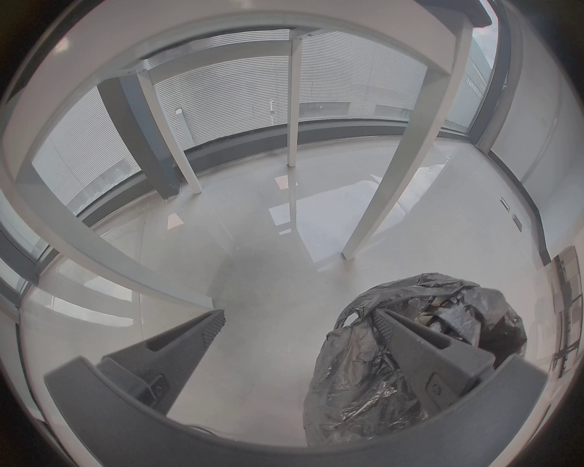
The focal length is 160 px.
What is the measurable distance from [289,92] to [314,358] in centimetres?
62.2

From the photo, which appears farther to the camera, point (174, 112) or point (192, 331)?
point (174, 112)

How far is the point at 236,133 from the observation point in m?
0.535

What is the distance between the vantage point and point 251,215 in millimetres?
416

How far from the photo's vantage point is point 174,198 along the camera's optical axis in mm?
457

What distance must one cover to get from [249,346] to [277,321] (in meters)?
0.075

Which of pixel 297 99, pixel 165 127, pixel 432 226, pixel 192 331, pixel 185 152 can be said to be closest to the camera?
pixel 192 331

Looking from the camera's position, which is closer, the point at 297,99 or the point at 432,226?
the point at 297,99

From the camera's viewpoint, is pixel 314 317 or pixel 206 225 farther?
pixel 206 225

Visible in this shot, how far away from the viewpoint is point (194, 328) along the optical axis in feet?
0.218

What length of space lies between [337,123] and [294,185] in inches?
16.82

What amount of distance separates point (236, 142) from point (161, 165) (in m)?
0.270

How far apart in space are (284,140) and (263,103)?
0.547ft

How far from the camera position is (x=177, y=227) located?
1.302 ft

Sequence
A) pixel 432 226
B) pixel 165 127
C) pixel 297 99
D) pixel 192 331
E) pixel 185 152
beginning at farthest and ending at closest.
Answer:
pixel 185 152, pixel 432 226, pixel 297 99, pixel 165 127, pixel 192 331

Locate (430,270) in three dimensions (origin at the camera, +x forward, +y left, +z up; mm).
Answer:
(332, -372, -96)

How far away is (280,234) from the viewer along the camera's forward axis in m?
0.386

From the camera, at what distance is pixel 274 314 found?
29.2cm

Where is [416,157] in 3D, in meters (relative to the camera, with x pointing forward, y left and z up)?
(0.126, -0.129, 0.080)

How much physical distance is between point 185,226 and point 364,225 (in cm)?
45.1

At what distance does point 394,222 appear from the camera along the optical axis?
0.407 metres

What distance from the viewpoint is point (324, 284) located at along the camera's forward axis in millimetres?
324

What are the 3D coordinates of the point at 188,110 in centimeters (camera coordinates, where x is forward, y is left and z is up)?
(39.2, 35.7, 43.1)
